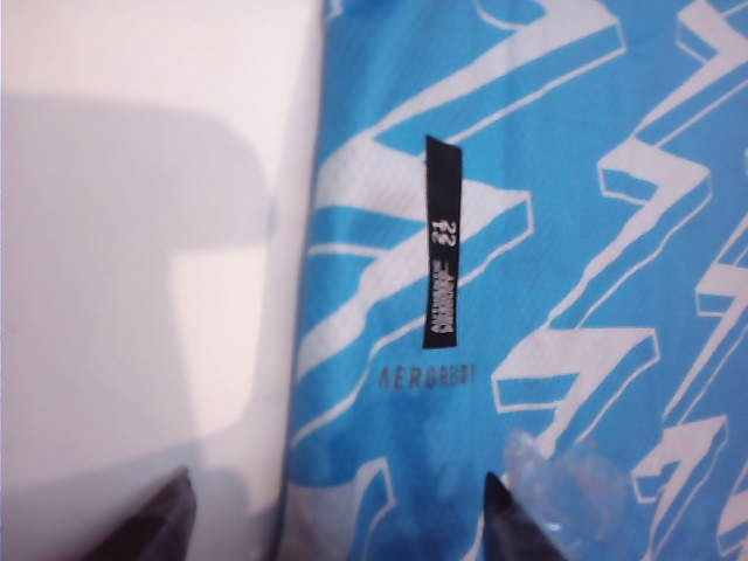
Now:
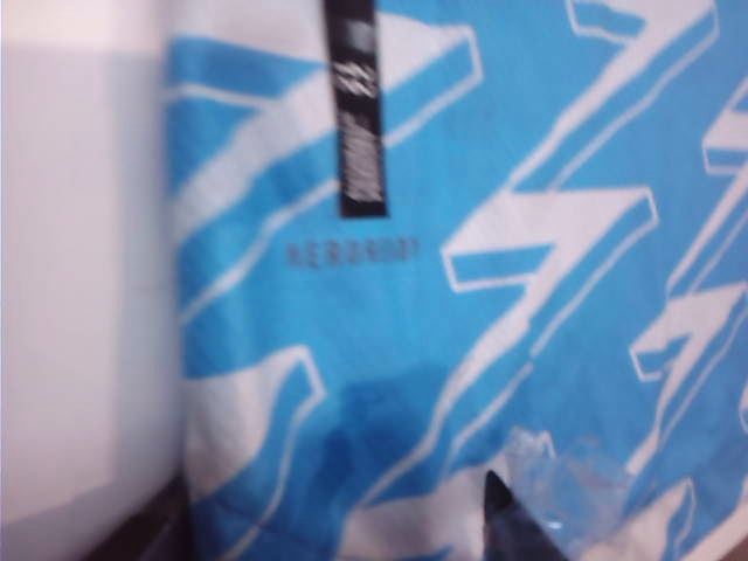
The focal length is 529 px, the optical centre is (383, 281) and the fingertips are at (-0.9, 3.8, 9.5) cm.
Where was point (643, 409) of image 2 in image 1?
[639, 530]
